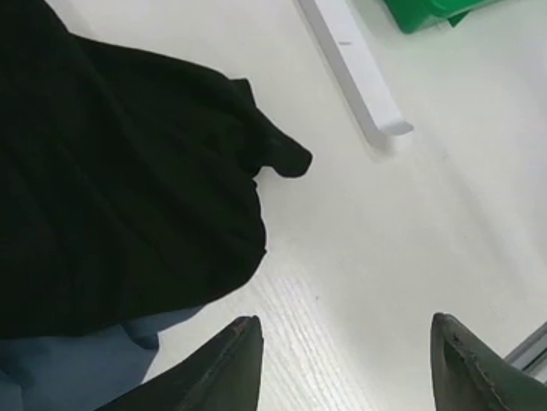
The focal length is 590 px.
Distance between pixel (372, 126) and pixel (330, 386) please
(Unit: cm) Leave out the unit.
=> 20.6
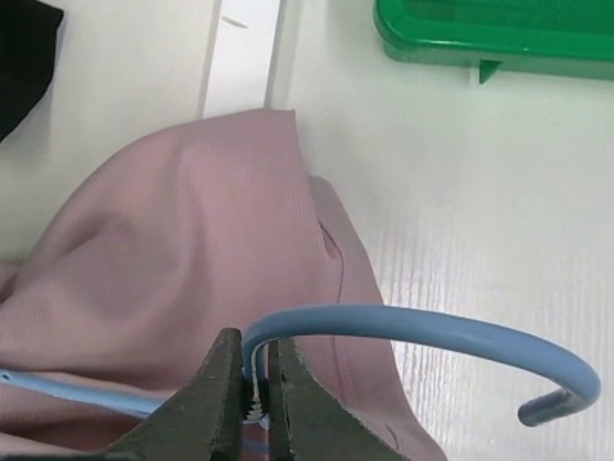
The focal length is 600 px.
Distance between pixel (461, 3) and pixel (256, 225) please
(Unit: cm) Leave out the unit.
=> 17.1
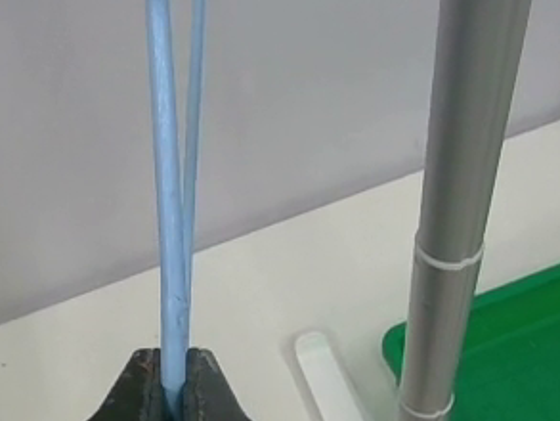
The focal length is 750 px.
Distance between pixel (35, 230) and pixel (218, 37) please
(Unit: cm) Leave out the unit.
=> 22.7
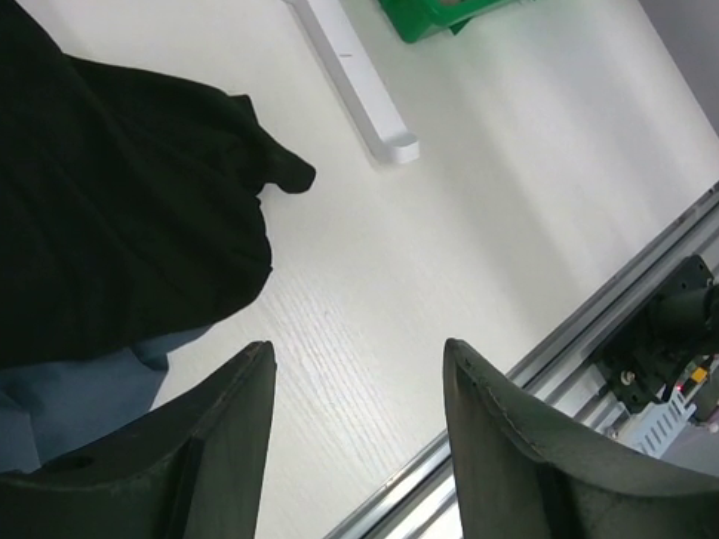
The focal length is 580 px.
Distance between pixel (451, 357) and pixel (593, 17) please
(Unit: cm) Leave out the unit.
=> 64.2
